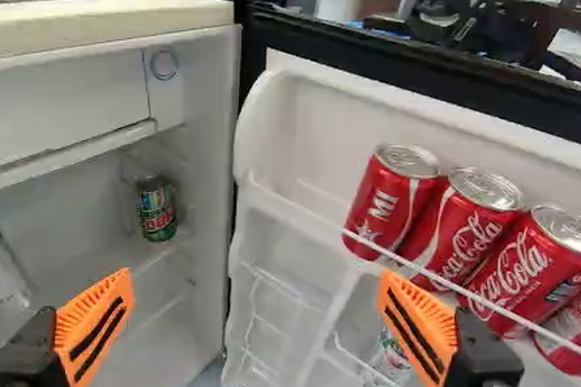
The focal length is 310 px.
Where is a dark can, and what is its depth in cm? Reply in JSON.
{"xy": [157, 203], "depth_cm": 51.7}
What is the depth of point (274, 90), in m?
0.304
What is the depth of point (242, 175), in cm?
33.1
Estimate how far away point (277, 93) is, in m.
0.308
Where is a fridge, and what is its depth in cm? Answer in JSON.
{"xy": [21, 117], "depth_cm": 29.1}
